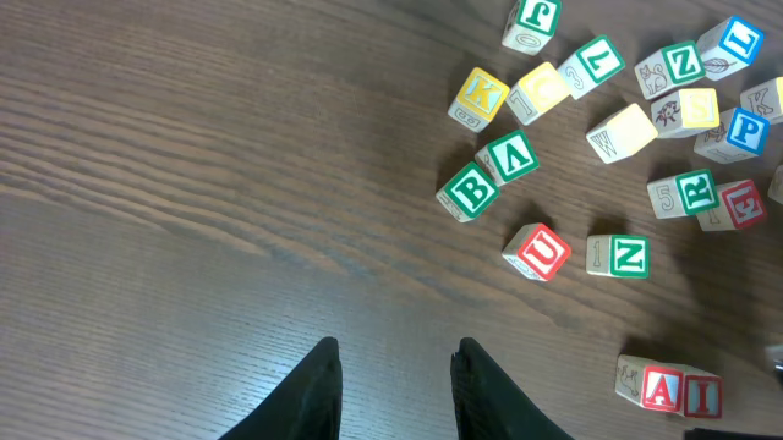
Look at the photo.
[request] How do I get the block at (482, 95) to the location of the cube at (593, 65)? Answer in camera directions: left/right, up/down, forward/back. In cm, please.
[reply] Right by 8.4 centimetres, up by 2.6 centimetres, forward by 0.9 centimetres.
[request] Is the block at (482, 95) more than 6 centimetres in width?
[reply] Nope.
